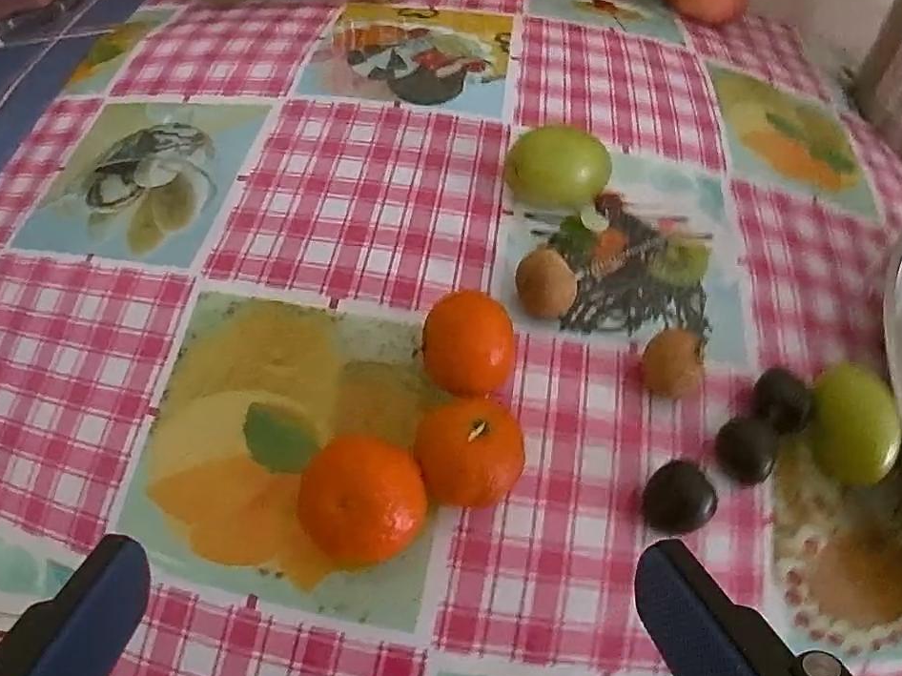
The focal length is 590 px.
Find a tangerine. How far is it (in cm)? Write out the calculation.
Pixel: (363, 503)
Opposite edges: (317, 545), (408, 453)
Span in pixels = sqrt((408 - 317)**2 + (545 - 453)**2) = 129 px
True span ~ 4.0 cm
Depth = focal length * true span / span in pixels = 590 * 4.0 / 129 = 18.3 cm
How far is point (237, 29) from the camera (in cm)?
33.1
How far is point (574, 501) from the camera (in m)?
0.197
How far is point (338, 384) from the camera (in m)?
0.220
